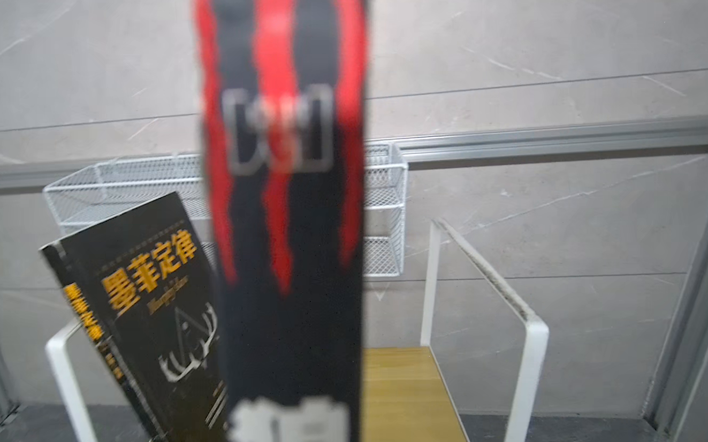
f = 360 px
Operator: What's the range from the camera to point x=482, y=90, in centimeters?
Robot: 50.6 cm
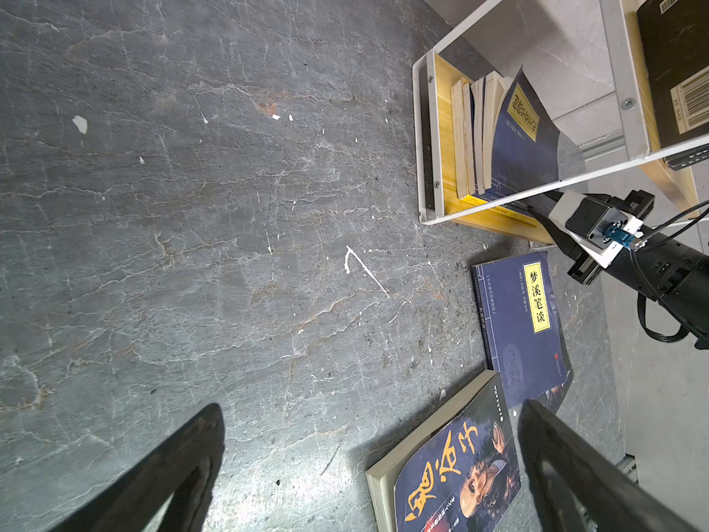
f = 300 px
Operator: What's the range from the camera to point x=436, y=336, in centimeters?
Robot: 35.1 cm
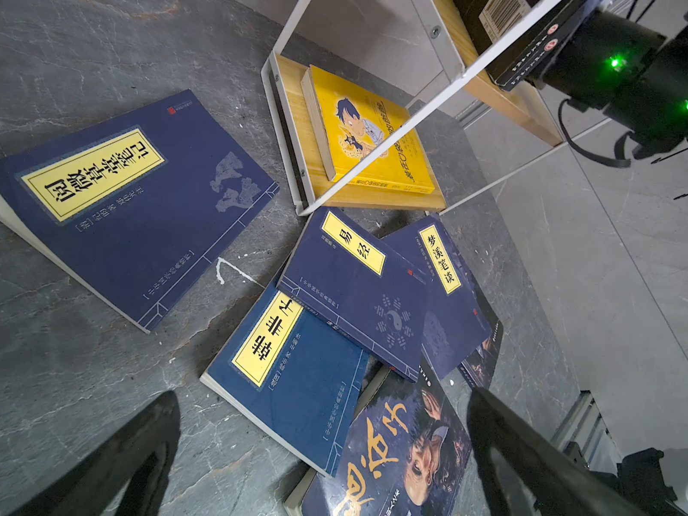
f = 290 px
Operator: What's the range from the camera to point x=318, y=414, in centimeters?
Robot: 24.9 cm
